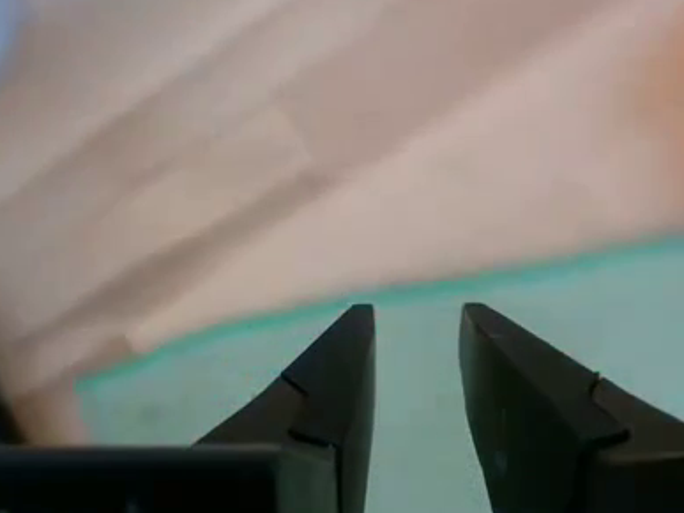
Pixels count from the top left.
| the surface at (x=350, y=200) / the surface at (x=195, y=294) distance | 74mm. |
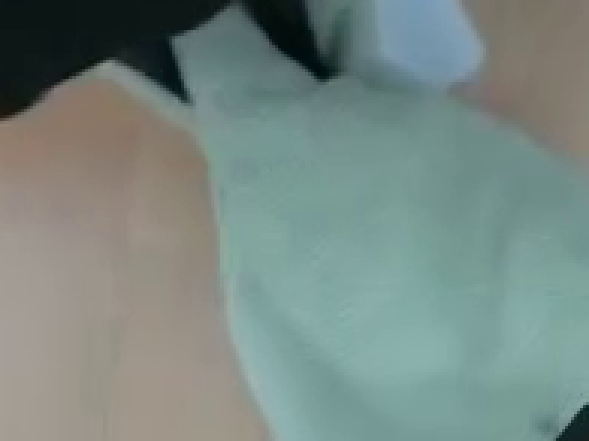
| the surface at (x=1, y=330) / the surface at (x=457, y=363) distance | 133mm. |
